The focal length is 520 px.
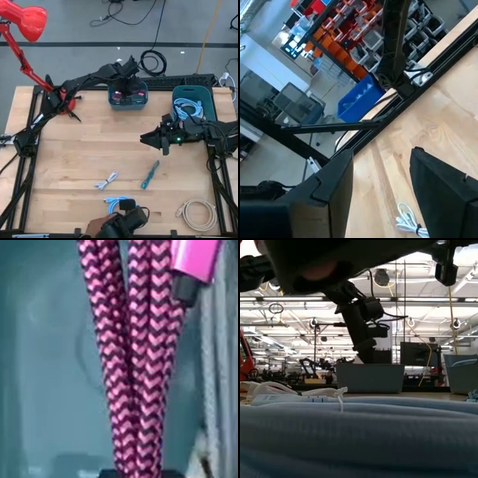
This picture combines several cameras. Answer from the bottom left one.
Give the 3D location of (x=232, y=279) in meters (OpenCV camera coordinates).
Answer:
(0.030, -0.021, 0.142)

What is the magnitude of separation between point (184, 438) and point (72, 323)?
50 millimetres

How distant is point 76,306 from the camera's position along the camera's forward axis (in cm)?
16.4

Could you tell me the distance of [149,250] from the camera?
0.295ft

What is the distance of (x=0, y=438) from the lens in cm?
16.0

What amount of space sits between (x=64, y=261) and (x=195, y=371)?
5.3 centimetres

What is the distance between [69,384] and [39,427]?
1.7 cm

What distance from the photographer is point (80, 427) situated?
16.0 cm

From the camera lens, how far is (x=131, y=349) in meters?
0.09

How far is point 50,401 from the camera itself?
0.16m

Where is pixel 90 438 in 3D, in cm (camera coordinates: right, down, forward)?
(-0.9, 2.5, 15.9)

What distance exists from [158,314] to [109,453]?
0.258 feet

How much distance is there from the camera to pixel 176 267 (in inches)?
3.62

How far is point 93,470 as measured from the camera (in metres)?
0.16

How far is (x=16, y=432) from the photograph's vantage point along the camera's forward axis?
0.532ft

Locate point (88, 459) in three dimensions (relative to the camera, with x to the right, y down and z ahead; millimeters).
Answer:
(-10, 31, 159)
